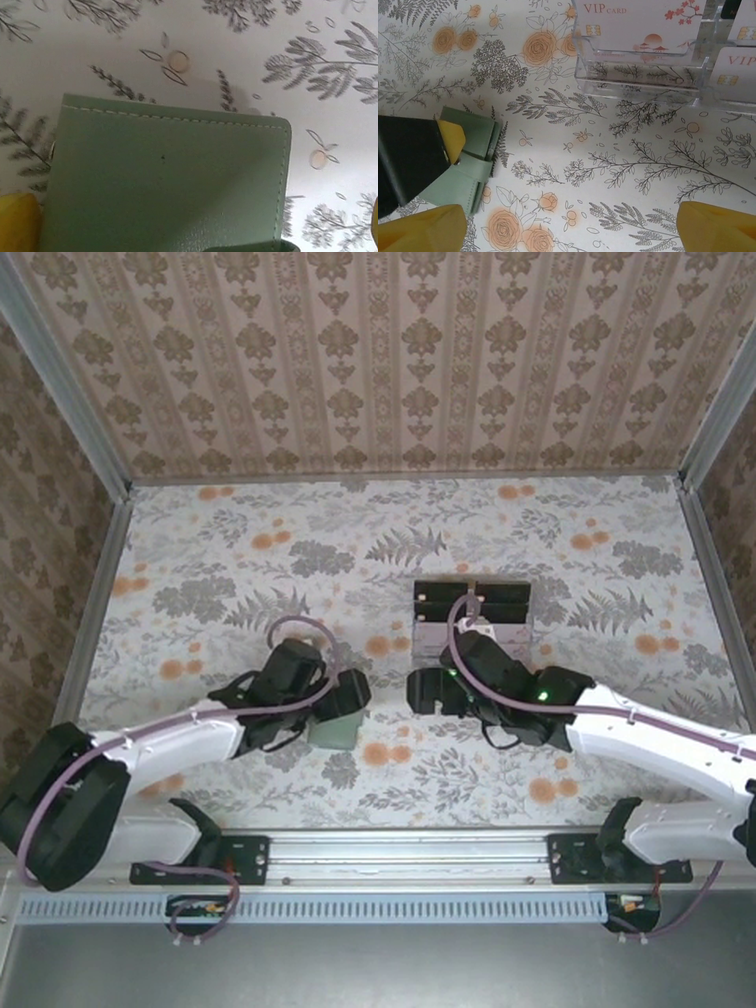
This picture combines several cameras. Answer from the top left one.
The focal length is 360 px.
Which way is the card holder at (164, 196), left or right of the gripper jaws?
left

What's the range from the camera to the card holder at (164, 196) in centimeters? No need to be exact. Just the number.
10

